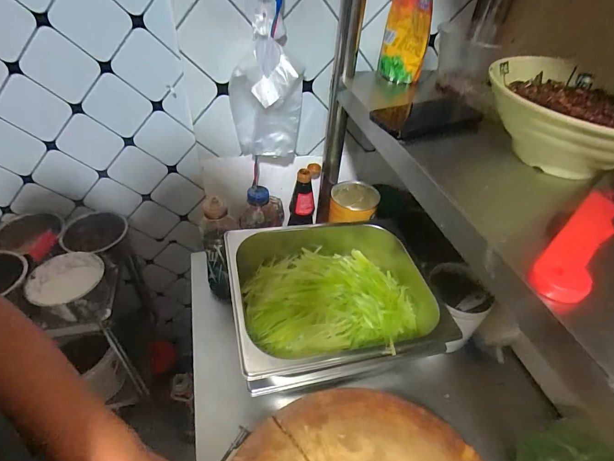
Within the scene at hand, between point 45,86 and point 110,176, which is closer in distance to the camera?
point 45,86

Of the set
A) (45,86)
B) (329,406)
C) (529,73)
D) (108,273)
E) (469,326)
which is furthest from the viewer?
(108,273)

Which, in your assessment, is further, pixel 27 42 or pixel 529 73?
pixel 27 42

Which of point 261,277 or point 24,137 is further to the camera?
point 24,137

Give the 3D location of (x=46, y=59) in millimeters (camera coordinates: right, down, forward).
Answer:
(-470, -308, 625)

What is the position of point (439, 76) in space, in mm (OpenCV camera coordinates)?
(223, -260, 589)

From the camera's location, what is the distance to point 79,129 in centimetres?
71.5

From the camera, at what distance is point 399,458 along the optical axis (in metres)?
0.446

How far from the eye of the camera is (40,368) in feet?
0.927

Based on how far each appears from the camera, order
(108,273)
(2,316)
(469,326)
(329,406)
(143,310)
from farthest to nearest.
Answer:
(143,310) → (108,273) → (469,326) → (329,406) → (2,316)

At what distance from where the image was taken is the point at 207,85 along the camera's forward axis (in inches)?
24.04

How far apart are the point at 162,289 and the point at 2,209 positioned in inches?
16.99

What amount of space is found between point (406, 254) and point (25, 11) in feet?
2.548

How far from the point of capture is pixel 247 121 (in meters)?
0.626

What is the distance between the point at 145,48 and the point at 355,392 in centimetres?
72.7

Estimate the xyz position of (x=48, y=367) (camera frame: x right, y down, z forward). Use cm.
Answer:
(-22.0, 11.7, 28.6)

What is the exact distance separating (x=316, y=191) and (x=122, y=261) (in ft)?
1.905

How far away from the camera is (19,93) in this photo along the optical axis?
25.58 inches

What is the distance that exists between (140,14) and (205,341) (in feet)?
2.091

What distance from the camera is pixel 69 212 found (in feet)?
2.669

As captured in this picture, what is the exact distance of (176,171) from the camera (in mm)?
833

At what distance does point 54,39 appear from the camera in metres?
0.605

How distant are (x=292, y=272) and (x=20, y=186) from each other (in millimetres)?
652
